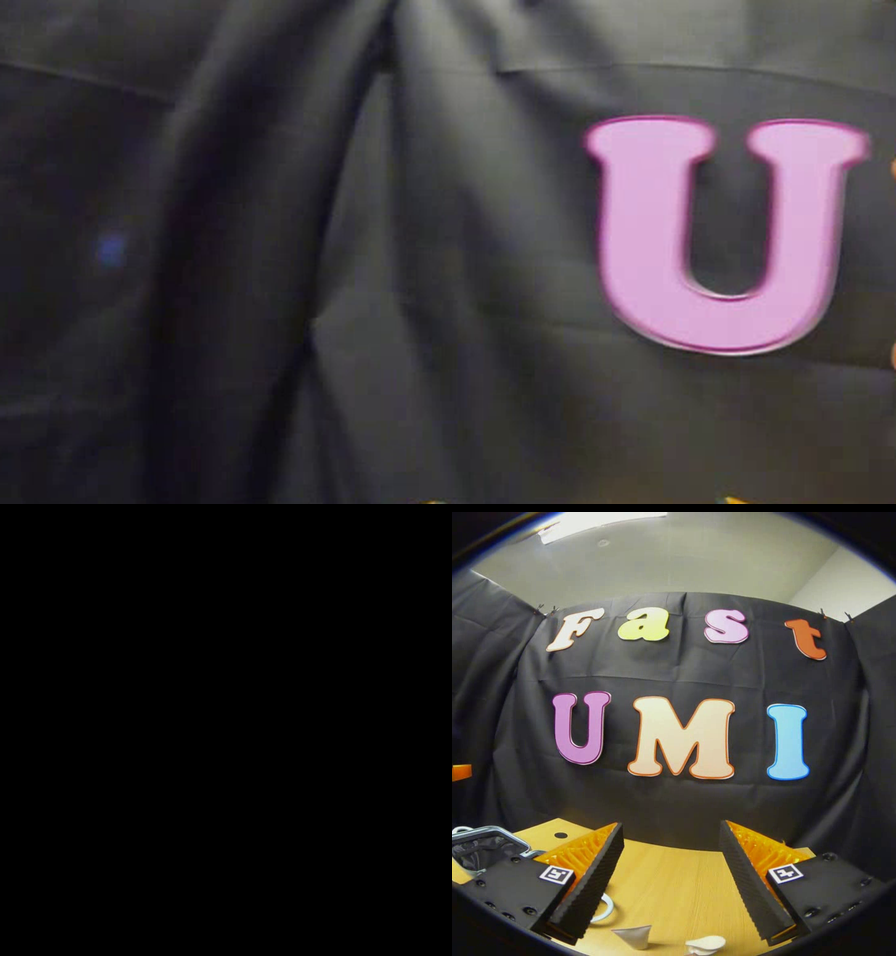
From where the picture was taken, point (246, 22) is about 0.63 metres away.
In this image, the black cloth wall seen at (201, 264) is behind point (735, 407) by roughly 0.14 metres.
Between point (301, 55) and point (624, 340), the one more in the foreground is point (624, 340).
